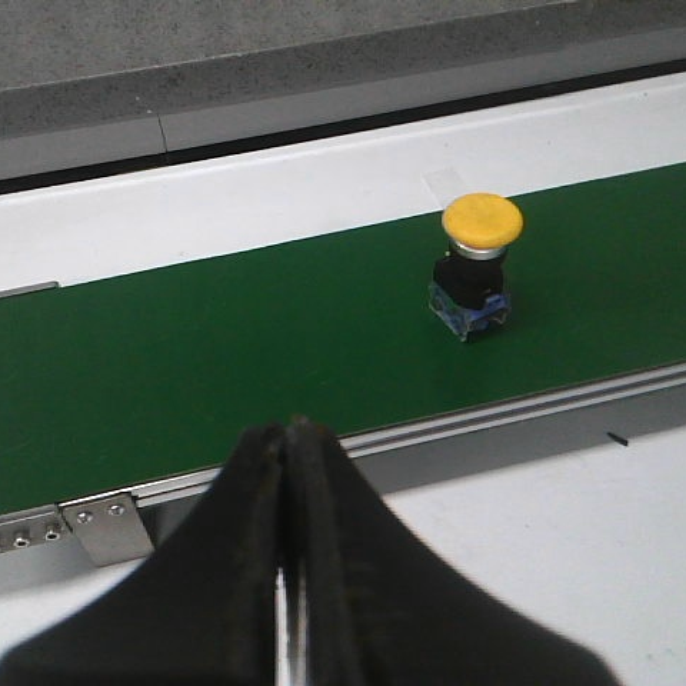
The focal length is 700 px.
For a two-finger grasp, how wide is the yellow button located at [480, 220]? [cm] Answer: 3.7 centimeters
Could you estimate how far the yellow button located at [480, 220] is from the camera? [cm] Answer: 33.5 centimeters
